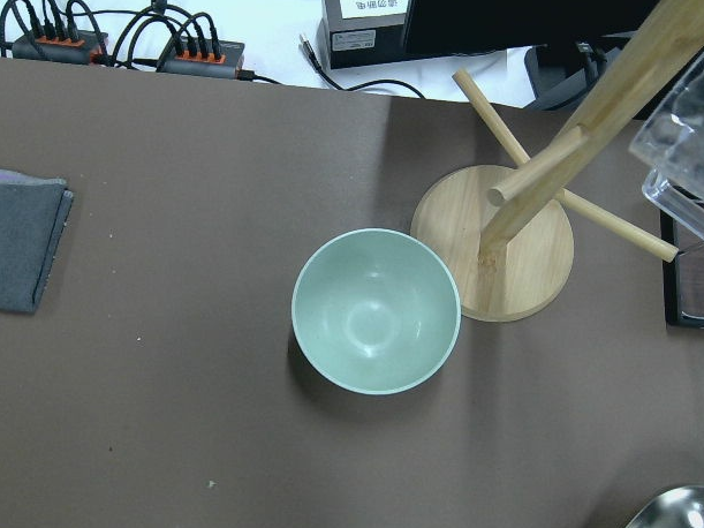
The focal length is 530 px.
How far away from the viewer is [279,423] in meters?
0.452

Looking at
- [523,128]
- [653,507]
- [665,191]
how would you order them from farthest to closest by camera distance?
1. [523,128]
2. [653,507]
3. [665,191]

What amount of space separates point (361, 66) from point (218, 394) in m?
0.439

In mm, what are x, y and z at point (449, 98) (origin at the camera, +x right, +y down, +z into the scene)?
(121, -205, 660)

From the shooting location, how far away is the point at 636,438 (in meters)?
0.456

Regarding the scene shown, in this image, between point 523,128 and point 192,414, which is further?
point 523,128

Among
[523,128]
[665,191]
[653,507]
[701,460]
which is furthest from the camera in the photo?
[523,128]

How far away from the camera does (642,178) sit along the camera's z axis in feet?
1.729

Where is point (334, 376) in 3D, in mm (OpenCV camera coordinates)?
(-13, 87, 414)

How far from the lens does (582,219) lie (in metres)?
0.512

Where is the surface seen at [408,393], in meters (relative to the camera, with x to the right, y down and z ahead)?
(0.049, 0.112, 0.461)

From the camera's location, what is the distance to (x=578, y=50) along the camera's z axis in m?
0.641

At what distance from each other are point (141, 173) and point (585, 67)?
1.700ft

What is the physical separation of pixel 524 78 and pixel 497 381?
405mm

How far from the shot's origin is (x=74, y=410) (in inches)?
17.70

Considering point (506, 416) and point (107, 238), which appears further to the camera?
point (107, 238)

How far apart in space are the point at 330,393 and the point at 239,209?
19.2 cm

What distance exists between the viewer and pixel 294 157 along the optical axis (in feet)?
1.714

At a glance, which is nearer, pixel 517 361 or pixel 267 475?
pixel 267 475

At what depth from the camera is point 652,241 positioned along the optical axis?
0.326m

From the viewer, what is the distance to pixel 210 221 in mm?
501

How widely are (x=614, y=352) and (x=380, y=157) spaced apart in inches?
11.04

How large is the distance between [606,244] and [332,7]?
39.7 cm
